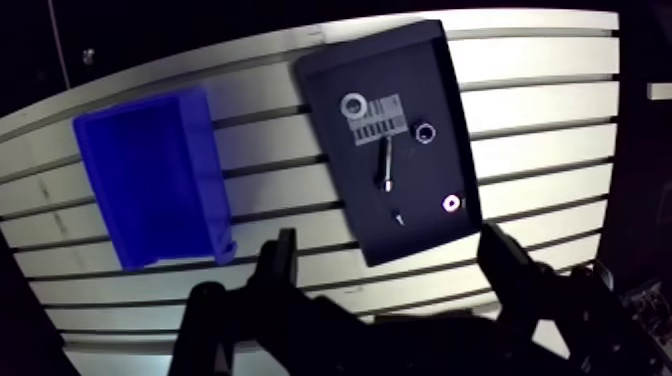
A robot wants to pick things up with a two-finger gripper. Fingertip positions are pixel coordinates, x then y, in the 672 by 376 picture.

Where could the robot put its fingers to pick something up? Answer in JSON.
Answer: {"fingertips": [[186, 189], [233, 184]]}

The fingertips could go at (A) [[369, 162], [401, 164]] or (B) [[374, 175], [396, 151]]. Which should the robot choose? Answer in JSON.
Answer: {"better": "A", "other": "slips"}

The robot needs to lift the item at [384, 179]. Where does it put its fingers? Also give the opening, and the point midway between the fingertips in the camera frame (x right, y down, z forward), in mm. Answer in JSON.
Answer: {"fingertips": [[368, 162], [401, 163]], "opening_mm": 31, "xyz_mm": [59, -27, 352]}

